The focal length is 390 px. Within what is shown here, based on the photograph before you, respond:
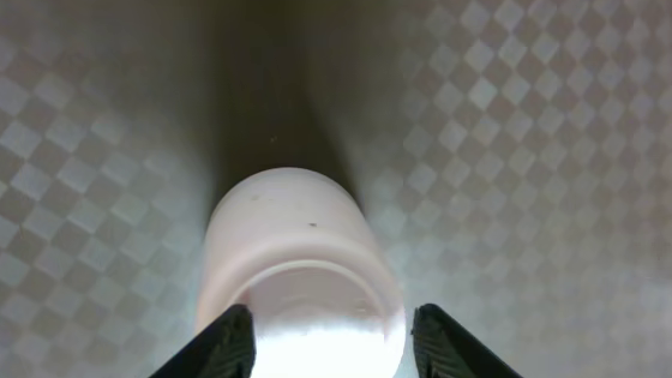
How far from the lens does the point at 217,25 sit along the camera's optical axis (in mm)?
163

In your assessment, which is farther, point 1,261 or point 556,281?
point 556,281

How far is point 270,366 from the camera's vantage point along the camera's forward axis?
3.75 inches

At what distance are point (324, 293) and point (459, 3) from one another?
151 mm

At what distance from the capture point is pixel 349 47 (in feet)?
0.570

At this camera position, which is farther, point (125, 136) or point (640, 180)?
point (640, 180)

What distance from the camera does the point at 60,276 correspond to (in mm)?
165

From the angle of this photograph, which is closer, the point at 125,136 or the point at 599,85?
the point at 125,136

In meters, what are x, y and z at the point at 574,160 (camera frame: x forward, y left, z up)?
(0.200, -0.122, 0.015)

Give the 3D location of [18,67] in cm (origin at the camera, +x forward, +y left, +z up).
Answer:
(15.2, 12.7, 4.8)

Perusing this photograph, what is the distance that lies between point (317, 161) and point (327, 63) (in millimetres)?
44

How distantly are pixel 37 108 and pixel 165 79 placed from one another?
0.052 metres

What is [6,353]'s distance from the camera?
165 mm

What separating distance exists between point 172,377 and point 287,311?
1.50 inches

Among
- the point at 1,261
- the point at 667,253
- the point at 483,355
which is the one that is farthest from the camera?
the point at 667,253

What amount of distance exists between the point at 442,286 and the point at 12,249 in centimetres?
19.4

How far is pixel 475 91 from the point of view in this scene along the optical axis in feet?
0.612

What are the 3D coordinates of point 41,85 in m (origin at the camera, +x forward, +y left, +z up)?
(0.154, 0.119, 0.042)

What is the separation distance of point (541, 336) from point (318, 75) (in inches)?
7.08

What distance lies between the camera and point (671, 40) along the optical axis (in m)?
0.201

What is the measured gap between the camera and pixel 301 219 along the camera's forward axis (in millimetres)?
118

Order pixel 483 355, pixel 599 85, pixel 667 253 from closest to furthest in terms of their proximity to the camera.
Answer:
pixel 483 355, pixel 599 85, pixel 667 253

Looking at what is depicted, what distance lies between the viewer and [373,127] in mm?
180
